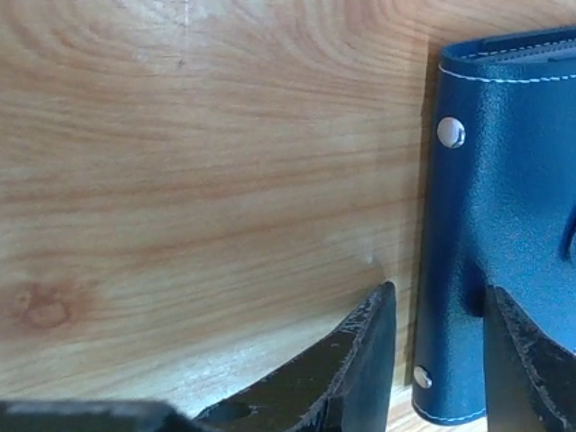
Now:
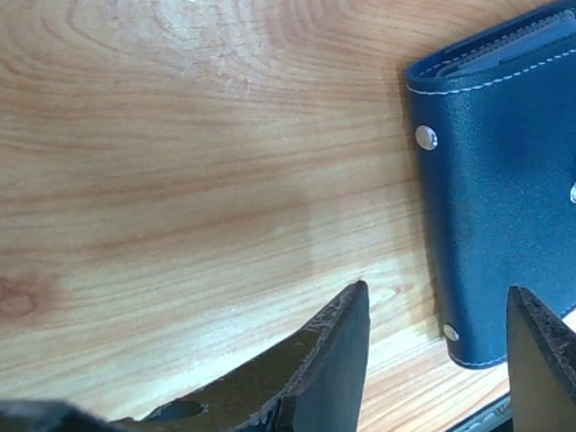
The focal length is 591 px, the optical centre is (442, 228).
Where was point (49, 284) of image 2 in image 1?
[86, 291]
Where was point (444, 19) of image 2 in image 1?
[522, 14]
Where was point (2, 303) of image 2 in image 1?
[32, 312]
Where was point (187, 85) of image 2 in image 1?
[255, 70]
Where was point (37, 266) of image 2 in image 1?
[75, 271]
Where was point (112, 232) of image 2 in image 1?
[159, 234]
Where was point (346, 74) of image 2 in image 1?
[420, 68]
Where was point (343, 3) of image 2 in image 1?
out of view
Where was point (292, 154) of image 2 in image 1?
[355, 154]
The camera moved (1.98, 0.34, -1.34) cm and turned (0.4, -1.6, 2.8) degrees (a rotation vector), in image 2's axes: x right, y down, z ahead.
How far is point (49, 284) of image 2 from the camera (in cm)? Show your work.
Match in image 1: (86, 291)
Lens distortion: small
Corrected for the turn = (86, 291) rotated by (-0.4, 1.6, -2.8) degrees = (111, 311)
Parallax in x = 111 - 49 = 62 px
Pixels from centre = 111 - 442 = -331 px
Depth = (focal length * move right - pixels from centre * move ahead) / parallax = (591 * 1.98 - (-331) * (-1.34)) / 62 = (1170.18 - 443.54) / 62 = 726.64 / 62 = 11.7 cm
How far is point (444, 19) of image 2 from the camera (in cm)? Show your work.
Match in image 1: (522, 14)
Lens distortion: small
Corrected for the turn = (522, 14) rotated by (-0.4, 1.6, -2.8) degrees = (528, 14)
Parallax in x = 528 - 444 = 84 px
Pixels from centre = 528 - 442 = 86 px
Depth = (focal length * move right - pixels from centre * move ahead) / parallax = (591 * 1.98 - 86 * (-1.34)) / 84 = (1170.18 - (-115.24)) / 84 = 1285.42 / 84 = 15.3 cm
